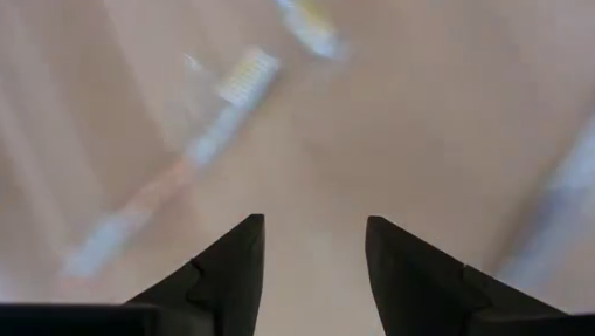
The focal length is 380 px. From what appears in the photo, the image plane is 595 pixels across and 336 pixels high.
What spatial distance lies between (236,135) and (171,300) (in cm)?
15.1

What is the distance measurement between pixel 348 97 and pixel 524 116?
0.085 meters

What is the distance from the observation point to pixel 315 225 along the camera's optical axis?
202mm

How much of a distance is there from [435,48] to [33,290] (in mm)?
268

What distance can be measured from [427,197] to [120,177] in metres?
0.168

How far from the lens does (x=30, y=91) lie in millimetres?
216

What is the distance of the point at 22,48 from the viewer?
0.215 m

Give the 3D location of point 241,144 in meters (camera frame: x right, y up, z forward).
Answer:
(-0.031, 0.013, 0.204)

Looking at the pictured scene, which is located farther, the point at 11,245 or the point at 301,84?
the point at 11,245

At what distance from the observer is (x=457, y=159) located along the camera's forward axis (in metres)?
0.193

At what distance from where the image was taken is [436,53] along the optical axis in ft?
0.628

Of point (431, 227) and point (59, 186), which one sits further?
point (59, 186)

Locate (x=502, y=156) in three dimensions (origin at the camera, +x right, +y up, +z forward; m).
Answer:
(0.100, 0.006, 0.190)

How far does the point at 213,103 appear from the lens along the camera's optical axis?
0.672 ft

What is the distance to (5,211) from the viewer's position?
0.725 feet

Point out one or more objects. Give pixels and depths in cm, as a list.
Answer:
- wrapped toothbrush (182, 162): 20.8 cm

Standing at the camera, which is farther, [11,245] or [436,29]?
[11,245]

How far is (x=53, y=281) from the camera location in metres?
0.219
